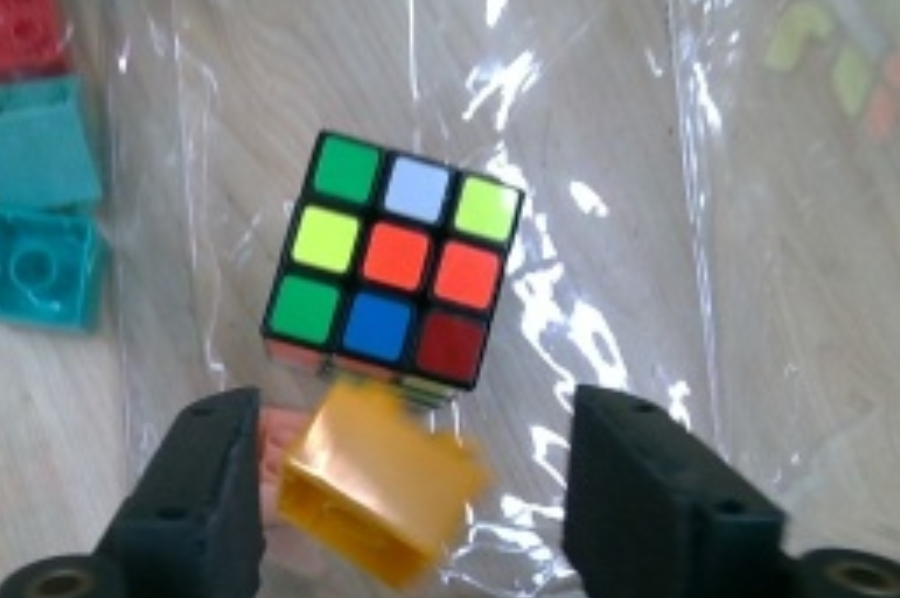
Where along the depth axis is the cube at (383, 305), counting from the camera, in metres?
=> 0.193 m
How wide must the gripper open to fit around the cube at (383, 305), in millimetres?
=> 55 mm
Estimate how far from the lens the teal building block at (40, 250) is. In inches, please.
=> 8.7 in
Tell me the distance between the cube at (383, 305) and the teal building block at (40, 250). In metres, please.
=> 0.104 m
